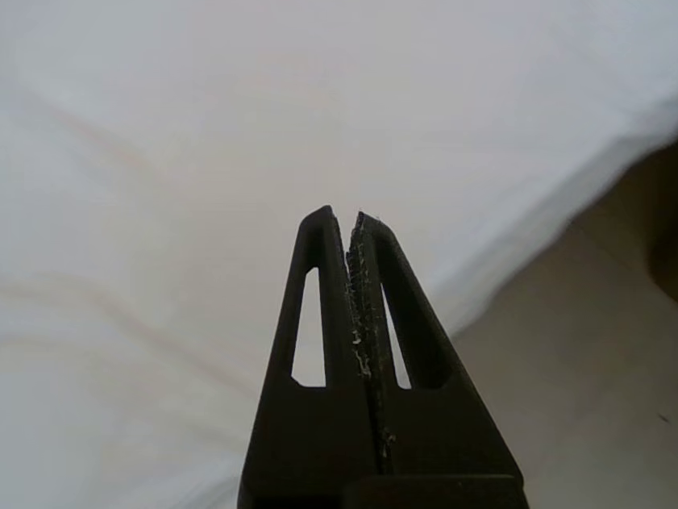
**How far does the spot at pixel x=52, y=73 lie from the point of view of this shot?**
approx. 0.280 m

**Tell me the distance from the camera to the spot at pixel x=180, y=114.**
approx. 0.274 m

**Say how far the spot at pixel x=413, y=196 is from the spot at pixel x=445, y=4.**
approx. 0.105 m

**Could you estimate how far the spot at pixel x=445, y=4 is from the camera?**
approx. 0.278 m

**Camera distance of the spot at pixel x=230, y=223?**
approx. 0.263 m

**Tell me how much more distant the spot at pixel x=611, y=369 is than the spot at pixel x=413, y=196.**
approx. 0.566 m

